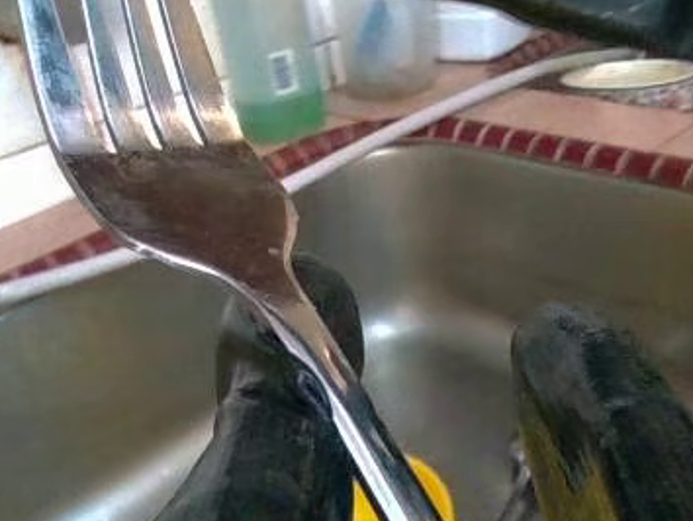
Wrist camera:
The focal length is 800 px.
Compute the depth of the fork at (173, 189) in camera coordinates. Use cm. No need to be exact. Estimated at 11cm.
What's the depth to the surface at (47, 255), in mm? I'd say 433mm.
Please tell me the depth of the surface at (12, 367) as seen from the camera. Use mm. That's 402mm.
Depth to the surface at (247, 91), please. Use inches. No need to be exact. Looks like 21in.
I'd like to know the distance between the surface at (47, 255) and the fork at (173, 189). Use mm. Close to 354mm.
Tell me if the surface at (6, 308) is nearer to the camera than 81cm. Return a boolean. True
